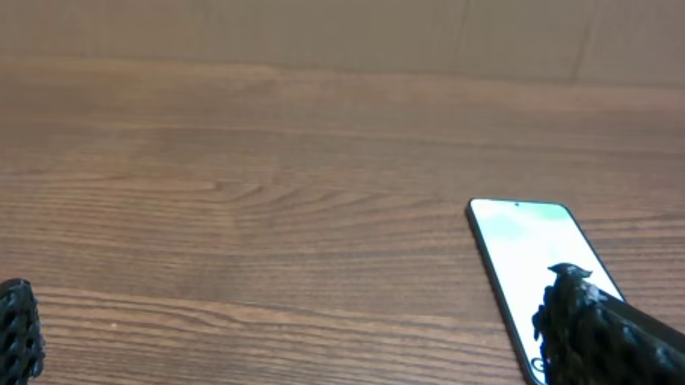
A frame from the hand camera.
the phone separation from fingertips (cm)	31.6
